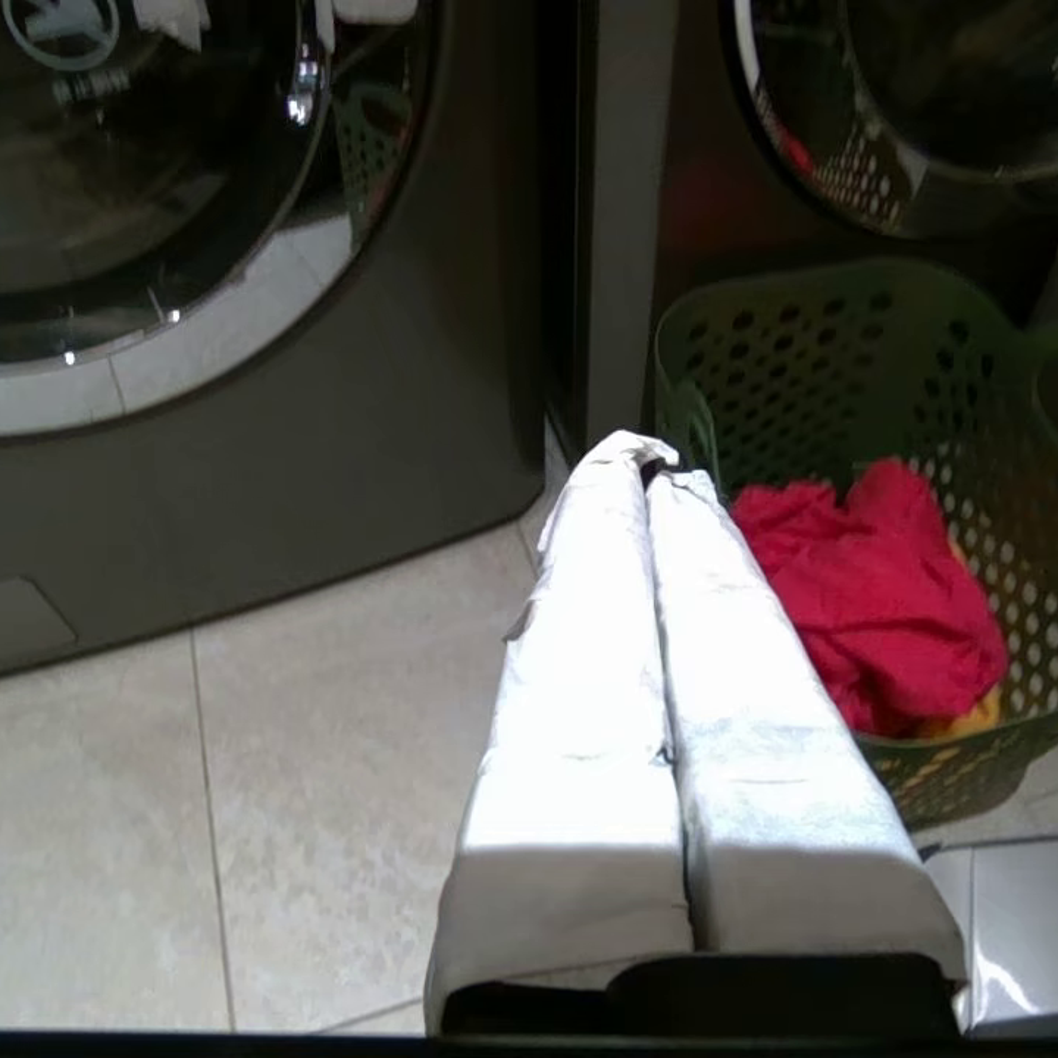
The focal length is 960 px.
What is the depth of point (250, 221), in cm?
62.4
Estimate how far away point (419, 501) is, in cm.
88.1
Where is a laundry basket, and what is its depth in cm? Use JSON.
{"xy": [844, 365], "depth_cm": 82.0}
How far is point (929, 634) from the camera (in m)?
0.678
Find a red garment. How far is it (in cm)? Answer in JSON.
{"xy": [877, 589], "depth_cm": 68.7}
